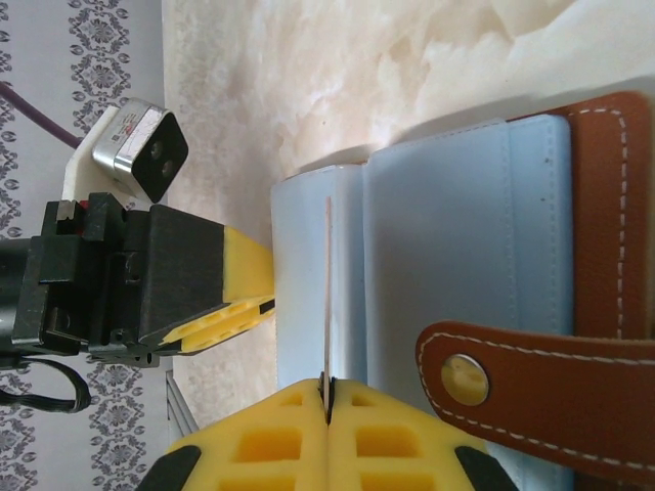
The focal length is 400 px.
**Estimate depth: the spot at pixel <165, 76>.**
50.1 centimeters

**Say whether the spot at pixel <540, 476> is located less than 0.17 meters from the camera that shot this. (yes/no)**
Yes

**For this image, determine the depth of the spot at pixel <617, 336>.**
6.9 centimeters

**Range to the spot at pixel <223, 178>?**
30.1 centimeters

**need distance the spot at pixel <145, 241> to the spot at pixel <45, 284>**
3.9 centimeters

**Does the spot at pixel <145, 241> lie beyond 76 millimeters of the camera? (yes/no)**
Yes

